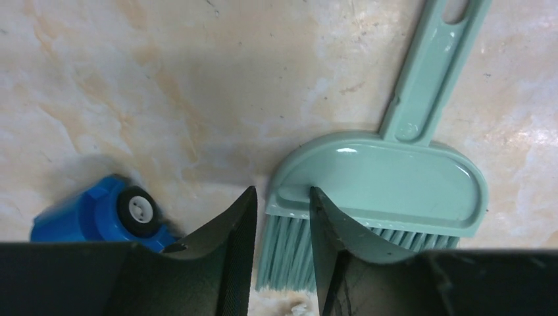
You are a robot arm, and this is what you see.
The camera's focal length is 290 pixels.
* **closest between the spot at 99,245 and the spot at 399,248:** The spot at 99,245
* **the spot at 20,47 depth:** 120 mm
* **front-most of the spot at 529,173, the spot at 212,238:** The spot at 212,238
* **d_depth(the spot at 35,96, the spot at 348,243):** 52 mm
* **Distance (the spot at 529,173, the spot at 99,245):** 195 mm
